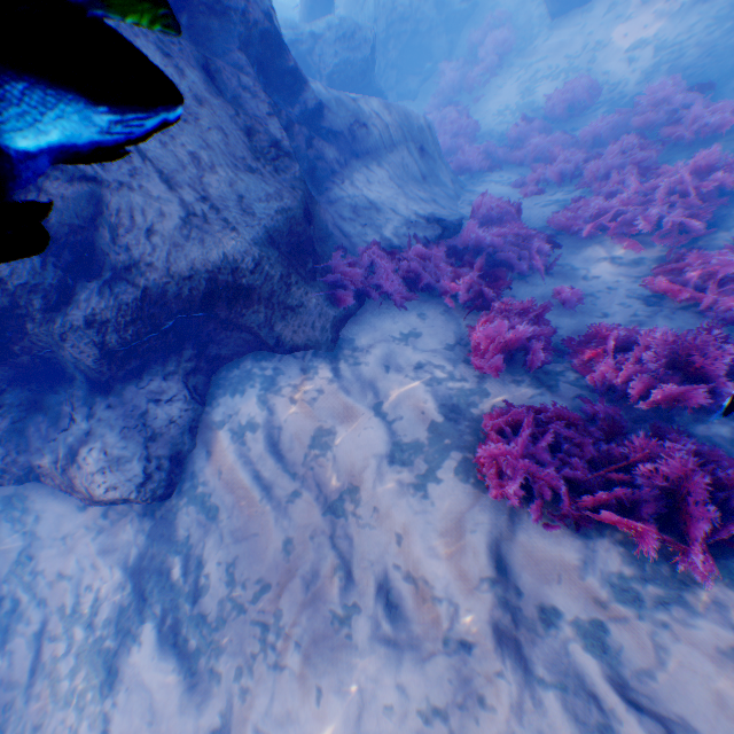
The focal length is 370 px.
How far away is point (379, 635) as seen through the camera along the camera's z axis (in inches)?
123

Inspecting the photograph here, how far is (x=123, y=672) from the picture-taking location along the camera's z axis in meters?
3.88

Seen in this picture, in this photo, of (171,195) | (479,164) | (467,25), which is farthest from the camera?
(467,25)

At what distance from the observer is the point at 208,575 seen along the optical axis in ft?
13.5

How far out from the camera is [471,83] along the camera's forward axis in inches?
534

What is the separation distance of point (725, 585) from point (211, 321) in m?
5.72

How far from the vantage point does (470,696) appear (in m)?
2.68

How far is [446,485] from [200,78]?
546 centimetres

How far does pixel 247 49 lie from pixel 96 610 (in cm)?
786

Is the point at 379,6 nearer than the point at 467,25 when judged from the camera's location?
Yes

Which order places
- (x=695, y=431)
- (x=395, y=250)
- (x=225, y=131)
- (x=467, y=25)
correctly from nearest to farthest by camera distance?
(x=695, y=431)
(x=225, y=131)
(x=395, y=250)
(x=467, y=25)

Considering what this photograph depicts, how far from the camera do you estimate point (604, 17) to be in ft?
36.0

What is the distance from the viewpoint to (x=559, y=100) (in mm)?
10562

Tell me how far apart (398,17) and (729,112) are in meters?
12.5

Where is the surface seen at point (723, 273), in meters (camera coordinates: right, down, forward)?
(4.28, -1.12, 4.41)

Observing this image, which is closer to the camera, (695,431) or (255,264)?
(695,431)

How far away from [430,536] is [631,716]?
167 cm

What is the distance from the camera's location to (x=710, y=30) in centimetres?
873

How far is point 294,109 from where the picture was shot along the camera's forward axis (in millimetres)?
6730

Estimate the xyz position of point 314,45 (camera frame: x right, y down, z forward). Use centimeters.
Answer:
(-156, -960, 1095)

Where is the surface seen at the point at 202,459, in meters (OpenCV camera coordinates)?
(-2.22, 1.25, 4.95)

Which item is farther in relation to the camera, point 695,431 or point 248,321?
point 248,321

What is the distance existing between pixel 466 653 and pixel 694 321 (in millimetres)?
4618
